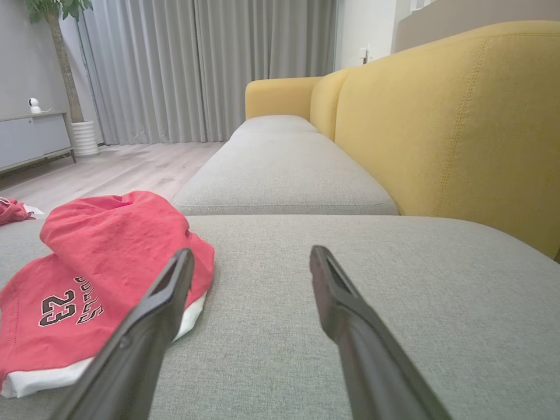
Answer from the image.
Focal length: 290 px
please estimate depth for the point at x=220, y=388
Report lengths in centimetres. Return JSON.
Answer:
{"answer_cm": 19}
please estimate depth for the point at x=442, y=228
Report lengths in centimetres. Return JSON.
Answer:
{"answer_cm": 46}
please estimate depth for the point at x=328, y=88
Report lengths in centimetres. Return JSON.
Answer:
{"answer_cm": 181}
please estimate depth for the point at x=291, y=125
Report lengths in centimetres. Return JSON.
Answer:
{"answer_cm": 191}
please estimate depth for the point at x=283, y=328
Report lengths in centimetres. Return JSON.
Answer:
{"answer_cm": 24}
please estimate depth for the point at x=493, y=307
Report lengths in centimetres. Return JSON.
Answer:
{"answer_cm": 28}
